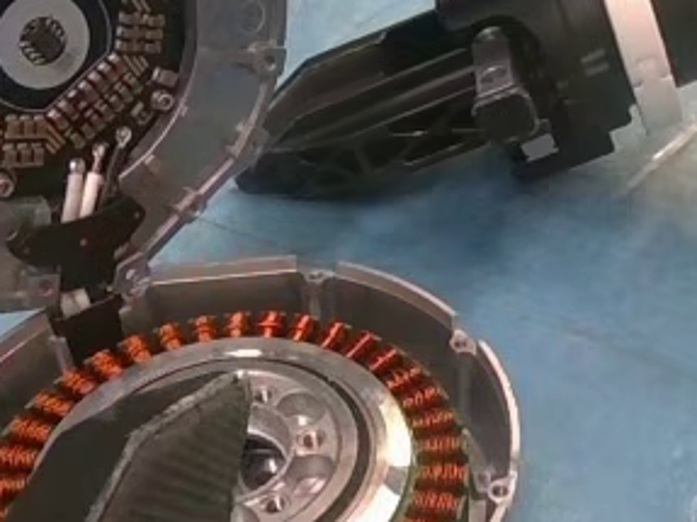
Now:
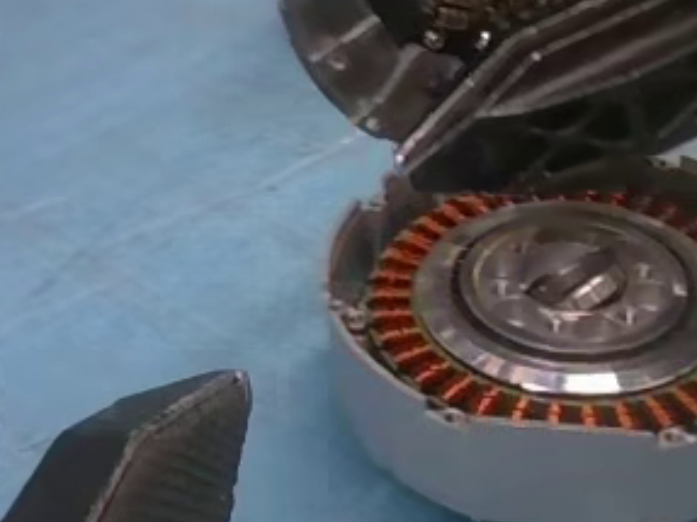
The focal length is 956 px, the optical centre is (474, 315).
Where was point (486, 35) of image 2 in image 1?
[75, 164]
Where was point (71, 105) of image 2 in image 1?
out of view
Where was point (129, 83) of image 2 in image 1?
out of view
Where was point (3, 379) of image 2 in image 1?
out of view
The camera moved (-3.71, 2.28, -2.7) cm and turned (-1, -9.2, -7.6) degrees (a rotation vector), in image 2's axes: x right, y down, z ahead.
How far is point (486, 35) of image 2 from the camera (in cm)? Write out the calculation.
Match in image 1: (75, 164)
Lens distortion: small
Corrected for the turn = (75, 164) rotated by (1, 9.2, 7.6) degrees = (267, 116)
Shift in x = 267 - 486 = -219 px
Pixels from centre = 267 - 474 = -207 px
Depth = (focal length × move right - pixels from centre × move ahead) / shift = (956 × (-3.71) - (-207) × (-2.7)) / (-219) = (-3546.76 - 558.9) / (-219) = -4105.66 / (-219) = 18.7 cm
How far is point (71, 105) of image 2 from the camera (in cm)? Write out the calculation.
Match in image 1: out of view, so can't triangulate
Depth by eye ≈ 28.7 cm
